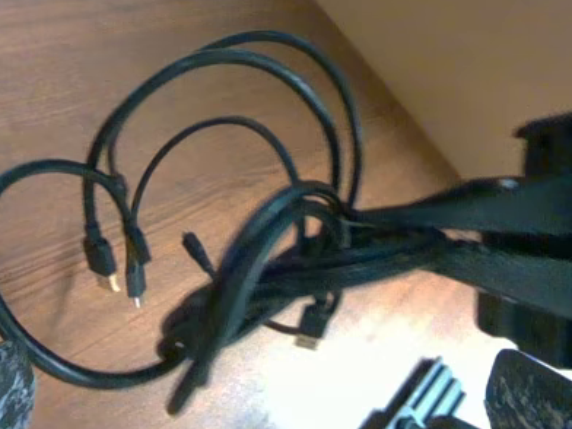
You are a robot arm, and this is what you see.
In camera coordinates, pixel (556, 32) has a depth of 721 mm.
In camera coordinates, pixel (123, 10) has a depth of 655 mm.
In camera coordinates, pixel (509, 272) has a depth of 171 mm.
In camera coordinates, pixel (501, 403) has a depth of 95 mm.
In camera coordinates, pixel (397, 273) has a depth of 178 mm.
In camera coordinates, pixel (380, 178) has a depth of 768 mm.
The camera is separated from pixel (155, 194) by 543 mm.
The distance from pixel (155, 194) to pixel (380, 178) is 377 mm.
